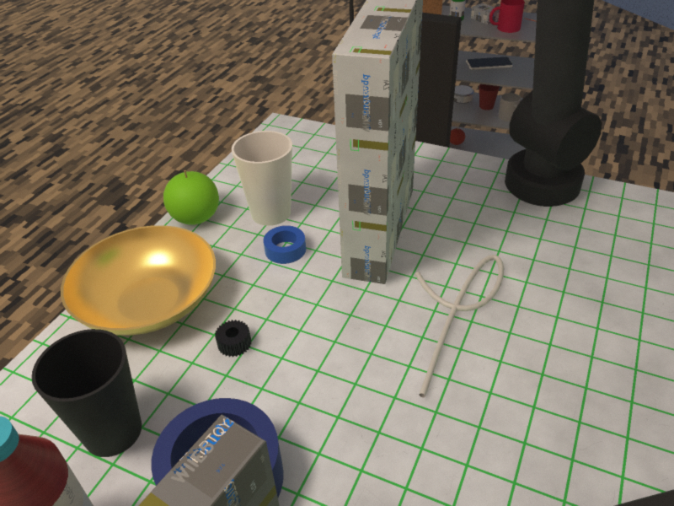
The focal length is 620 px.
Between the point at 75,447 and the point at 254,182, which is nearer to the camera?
the point at 75,447

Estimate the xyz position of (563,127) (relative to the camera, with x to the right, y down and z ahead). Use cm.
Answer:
(28.2, -15.6, 76.9)

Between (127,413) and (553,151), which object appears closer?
(127,413)

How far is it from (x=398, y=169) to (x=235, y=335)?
262mm

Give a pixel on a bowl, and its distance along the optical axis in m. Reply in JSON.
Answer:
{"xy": [139, 279], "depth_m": 0.760}

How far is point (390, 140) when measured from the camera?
626 millimetres

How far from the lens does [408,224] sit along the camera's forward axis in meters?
0.827

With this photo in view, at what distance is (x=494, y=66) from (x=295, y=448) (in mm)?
1887

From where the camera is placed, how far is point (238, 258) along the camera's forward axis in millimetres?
789

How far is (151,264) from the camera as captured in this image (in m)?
0.773

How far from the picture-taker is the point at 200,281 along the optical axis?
73.6cm

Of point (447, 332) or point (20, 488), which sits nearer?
point (20, 488)

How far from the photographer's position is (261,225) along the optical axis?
83.8cm

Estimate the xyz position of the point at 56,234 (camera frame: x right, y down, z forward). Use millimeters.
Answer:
(-1060, -72, 2339)

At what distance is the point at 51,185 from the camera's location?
258.3cm

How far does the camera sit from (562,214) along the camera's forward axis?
831mm

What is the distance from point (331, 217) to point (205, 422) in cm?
36.6

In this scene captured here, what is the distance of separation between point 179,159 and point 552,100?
2173 millimetres

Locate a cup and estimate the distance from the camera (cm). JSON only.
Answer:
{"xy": [265, 175], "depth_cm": 77.2}
